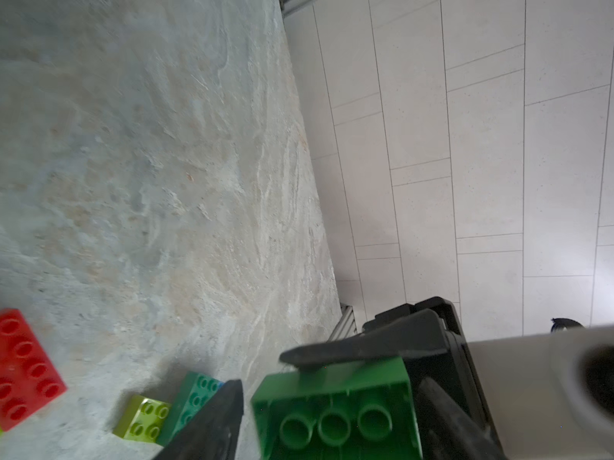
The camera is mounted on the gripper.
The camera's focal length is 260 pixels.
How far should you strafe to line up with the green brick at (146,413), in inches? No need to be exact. 7in to the left, roughly.
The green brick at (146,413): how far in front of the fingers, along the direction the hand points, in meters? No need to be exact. Approx. 0.09m.
